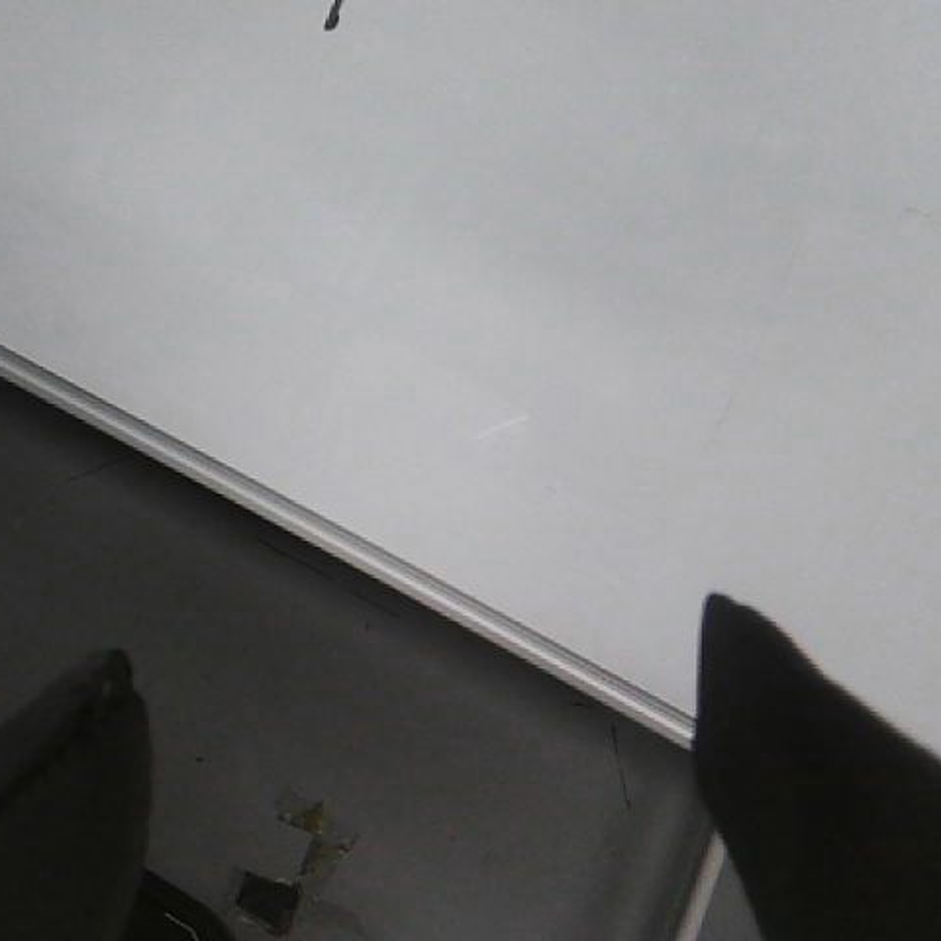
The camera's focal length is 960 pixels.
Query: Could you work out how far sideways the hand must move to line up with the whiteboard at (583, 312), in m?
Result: Something like 0.066 m to the right.
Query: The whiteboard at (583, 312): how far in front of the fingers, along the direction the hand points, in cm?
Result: 27.0 cm.
